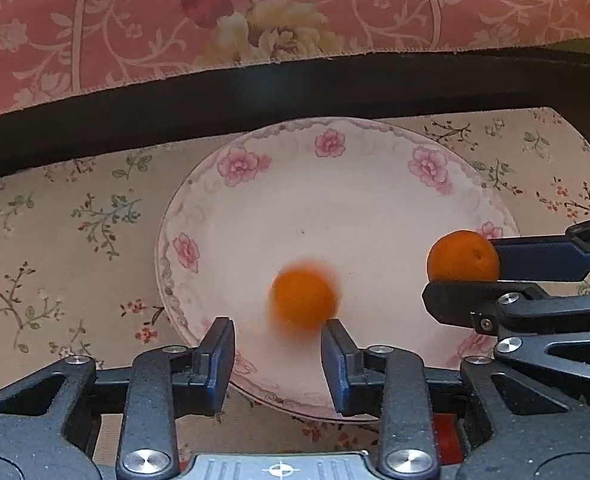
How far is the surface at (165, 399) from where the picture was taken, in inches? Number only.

3.2

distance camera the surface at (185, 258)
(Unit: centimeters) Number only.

21.4

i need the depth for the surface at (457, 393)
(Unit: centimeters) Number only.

9.7

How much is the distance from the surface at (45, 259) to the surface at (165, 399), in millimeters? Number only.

199

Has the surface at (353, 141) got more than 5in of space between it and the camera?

yep

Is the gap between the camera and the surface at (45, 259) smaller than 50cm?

yep

